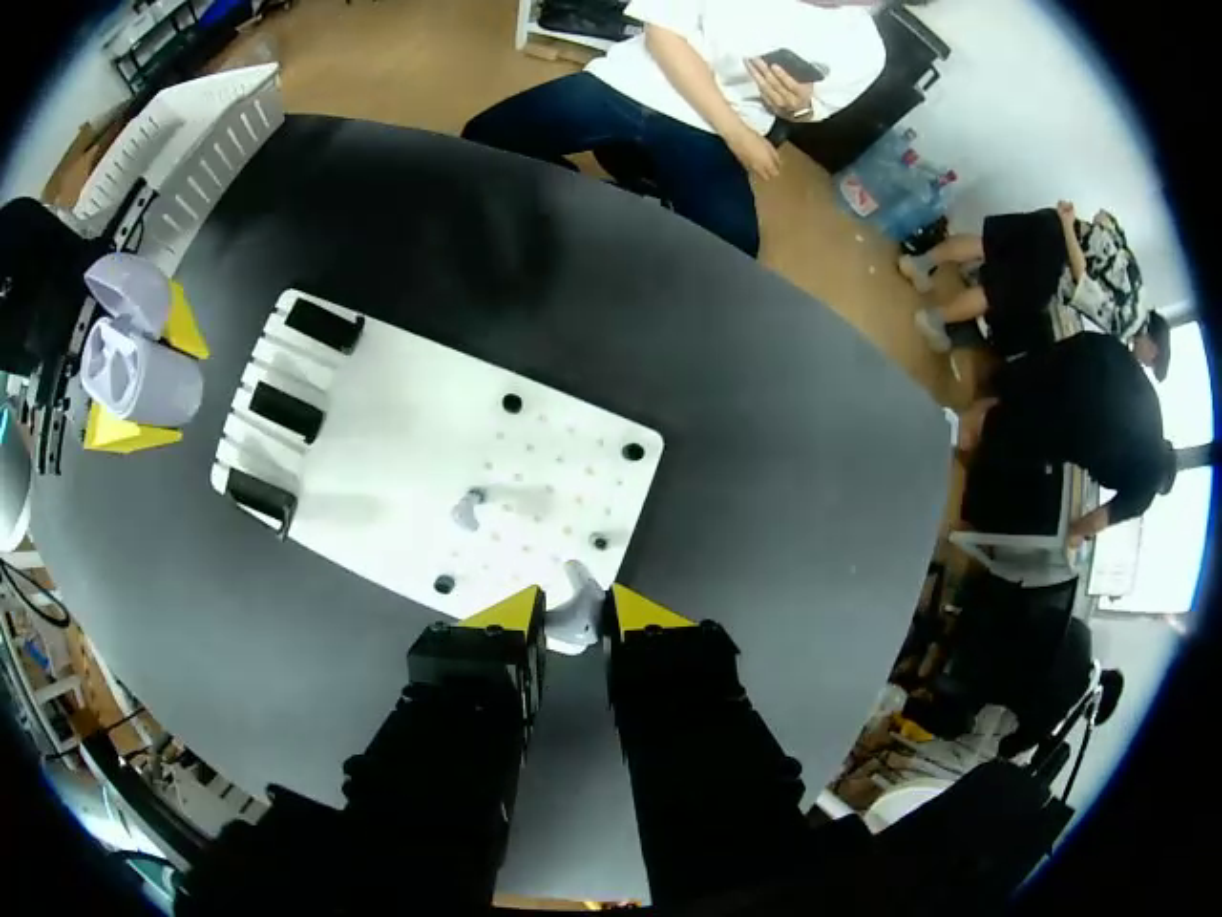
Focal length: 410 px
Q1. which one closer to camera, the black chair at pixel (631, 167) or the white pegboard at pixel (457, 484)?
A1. the white pegboard

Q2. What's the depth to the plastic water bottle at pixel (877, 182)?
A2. approx. 1097 mm

